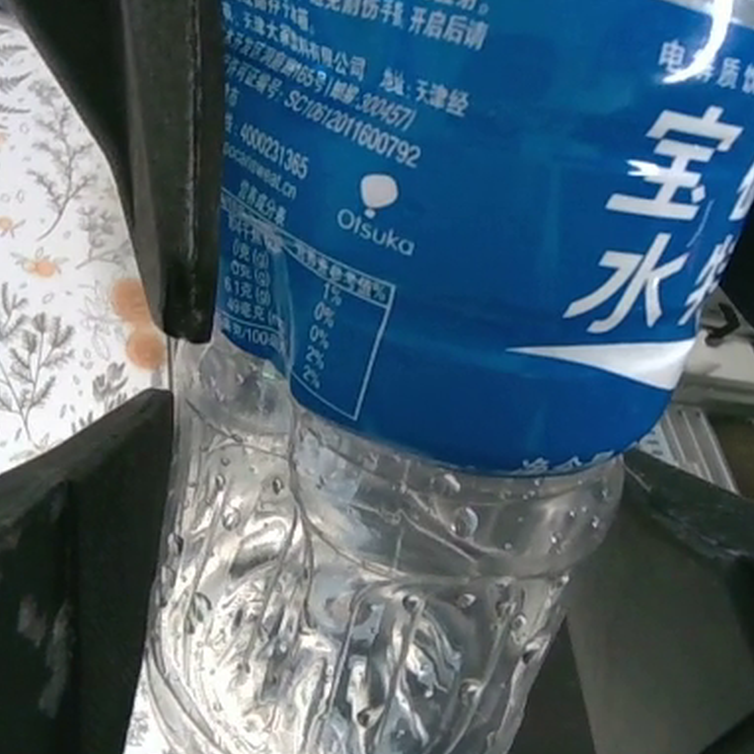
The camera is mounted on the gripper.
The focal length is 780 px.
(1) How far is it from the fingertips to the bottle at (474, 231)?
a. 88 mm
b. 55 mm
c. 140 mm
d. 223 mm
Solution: a
